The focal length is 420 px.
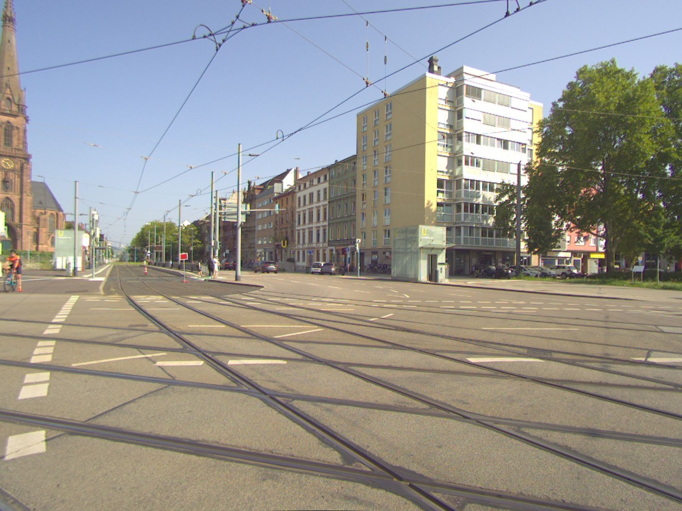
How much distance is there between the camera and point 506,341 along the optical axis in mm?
7923

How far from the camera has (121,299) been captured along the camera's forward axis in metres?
14.3

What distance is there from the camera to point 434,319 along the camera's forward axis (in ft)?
35.0

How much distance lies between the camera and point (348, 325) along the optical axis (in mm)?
9227

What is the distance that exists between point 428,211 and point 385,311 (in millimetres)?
39724

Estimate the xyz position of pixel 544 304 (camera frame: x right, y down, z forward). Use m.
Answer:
(6.95, 1.59, 14.64)

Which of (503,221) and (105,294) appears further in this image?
(503,221)

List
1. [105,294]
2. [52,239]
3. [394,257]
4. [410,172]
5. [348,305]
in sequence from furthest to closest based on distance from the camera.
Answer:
[410,172], [52,239], [394,257], [105,294], [348,305]

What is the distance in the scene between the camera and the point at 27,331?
25.6ft

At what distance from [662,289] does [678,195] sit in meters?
19.1

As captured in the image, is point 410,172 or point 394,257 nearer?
point 394,257

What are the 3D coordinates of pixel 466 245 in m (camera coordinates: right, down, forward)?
(15.66, -1.14, 53.20)

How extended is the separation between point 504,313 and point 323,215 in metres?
61.7

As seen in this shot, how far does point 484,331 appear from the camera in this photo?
8888 millimetres

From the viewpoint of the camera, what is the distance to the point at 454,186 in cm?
5148

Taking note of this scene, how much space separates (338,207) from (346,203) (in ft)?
8.15

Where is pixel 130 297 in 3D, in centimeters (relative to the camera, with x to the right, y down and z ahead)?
(-757, 147, 1475)

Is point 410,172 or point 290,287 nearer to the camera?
point 290,287

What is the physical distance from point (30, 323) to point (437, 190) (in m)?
47.2

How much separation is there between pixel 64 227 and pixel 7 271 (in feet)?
111

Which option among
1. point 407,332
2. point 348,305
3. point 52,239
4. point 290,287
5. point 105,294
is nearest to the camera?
point 407,332

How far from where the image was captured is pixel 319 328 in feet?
29.2

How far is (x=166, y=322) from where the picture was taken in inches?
365
